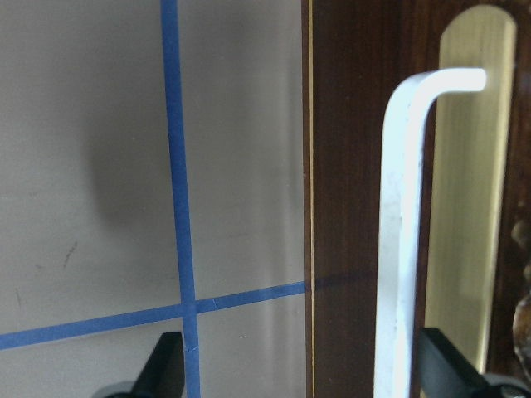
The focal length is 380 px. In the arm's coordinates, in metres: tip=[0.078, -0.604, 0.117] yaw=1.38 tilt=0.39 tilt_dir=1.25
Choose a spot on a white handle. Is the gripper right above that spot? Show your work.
White handle: at (411, 99)
Going straight down, the gripper lands at: (220, 255)
Gap right in the image ≈ 0.024 m
Gap up in the image ≈ 0.093 m
Image right, in the arm's axes = (cos(yaw), sin(yaw)) = (cos(1.38), sin(1.38)) = (0.190, 0.982)
Image up, in the arm's axes = (-sin(yaw), cos(yaw)) = (-0.982, 0.190)
Move = gap right · image right + gap up · image up = 0.024 · (0.190, 0.982) + 0.093 · (-0.982, 0.190) = (-0.087, 0.041) m
New position = tip + move = (0.078, -0.604) + (-0.087, 0.041) = (-0.009, -0.563) m
Length of the move = √((-0.087)² + 0.041²) = 0.096 m
Lined up (within 0.02 m)? 0.096 ≥ 0.02, so no
